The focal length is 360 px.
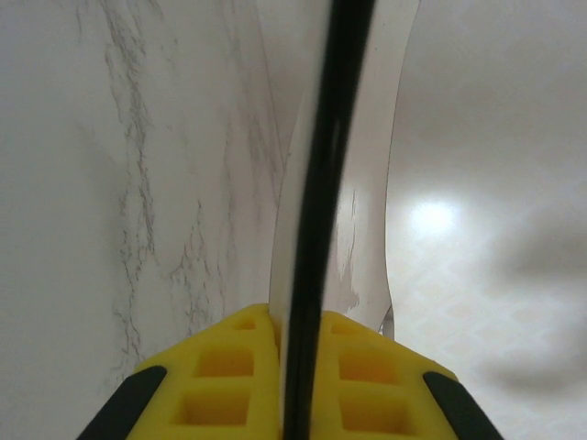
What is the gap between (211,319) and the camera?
234 millimetres

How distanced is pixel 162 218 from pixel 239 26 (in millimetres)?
193

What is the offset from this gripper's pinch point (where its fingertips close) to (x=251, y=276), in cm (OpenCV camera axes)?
(-3.5, 1.9, 20.8)

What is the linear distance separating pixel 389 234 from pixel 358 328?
0.34 meters

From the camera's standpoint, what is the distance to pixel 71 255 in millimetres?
133

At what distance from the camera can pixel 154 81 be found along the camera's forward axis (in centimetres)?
18.4

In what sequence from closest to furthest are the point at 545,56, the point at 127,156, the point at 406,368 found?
the point at 406,368 < the point at 127,156 < the point at 545,56

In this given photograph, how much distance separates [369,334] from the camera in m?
0.08

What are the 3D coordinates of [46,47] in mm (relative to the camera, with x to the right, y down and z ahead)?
(-87, -61, 126)

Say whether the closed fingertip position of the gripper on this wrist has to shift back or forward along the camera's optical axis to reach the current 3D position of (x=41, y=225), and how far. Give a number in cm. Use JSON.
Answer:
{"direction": "forward", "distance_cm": 2.7}

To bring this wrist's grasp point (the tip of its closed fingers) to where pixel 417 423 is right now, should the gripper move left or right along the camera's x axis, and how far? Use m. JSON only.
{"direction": "right", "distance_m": 0.017}

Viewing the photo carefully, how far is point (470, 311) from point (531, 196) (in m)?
0.16

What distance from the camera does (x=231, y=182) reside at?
270 mm

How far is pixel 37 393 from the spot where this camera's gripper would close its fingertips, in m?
0.09

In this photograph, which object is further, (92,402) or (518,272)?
(518,272)

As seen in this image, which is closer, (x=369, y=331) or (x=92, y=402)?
(x=369, y=331)

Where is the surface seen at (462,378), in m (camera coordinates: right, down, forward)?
(0.232, 0.217, 0.484)

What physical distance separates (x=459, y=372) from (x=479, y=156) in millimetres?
304

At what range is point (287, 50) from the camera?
34.4cm

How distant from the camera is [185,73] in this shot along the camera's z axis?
0.701ft

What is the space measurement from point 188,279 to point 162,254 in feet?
0.10

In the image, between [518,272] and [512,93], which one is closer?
[512,93]

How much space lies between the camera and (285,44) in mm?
342

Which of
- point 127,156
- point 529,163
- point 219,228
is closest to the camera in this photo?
point 127,156

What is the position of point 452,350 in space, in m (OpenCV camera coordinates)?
(0.210, 0.173, 0.466)

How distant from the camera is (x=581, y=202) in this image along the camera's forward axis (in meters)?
0.34

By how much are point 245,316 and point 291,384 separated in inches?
1.05
